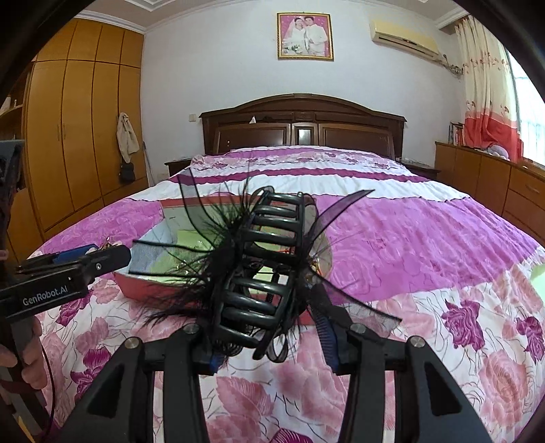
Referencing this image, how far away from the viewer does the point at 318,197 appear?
55.7cm

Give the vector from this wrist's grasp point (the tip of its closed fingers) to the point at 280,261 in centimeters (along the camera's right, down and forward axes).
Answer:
(0.2, -2.6, -3.6)

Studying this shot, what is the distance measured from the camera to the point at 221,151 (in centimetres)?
186.1

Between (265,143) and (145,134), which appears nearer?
(265,143)

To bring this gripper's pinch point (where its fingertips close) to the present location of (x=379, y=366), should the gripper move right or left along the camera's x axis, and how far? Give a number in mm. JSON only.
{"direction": "right", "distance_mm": 34}

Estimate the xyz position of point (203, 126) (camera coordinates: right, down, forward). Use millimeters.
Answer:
(-714, -1140, 1857)

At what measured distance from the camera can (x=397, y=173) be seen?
1.00 m

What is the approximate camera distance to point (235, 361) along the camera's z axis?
16.7cm

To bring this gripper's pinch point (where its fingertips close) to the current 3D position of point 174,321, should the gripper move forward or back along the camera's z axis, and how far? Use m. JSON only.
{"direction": "forward", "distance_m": 0.079}

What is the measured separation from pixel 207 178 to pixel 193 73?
1.65 m

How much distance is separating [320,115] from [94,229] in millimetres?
1944

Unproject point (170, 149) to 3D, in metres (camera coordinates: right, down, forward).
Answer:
(-1.178, -1.004, 2.035)

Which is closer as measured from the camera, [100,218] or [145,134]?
[100,218]

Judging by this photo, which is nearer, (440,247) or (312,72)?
(440,247)

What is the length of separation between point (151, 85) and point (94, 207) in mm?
1539

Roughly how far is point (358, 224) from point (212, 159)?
1.30 metres

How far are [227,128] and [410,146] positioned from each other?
188.8 centimetres

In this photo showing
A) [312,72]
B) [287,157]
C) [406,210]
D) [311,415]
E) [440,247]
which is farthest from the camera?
[312,72]

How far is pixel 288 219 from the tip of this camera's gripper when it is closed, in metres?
0.05

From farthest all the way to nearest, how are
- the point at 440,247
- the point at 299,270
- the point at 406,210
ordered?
the point at 406,210
the point at 440,247
the point at 299,270

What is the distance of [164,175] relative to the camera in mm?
2183

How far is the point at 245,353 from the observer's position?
0.570 ft

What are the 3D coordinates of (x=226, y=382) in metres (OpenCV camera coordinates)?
(-0.040, 0.126, 0.147)

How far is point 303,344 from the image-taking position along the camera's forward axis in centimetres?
18.2

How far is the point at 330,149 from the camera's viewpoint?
4.943 feet

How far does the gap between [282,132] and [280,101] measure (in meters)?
0.33

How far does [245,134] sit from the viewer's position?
1798 millimetres
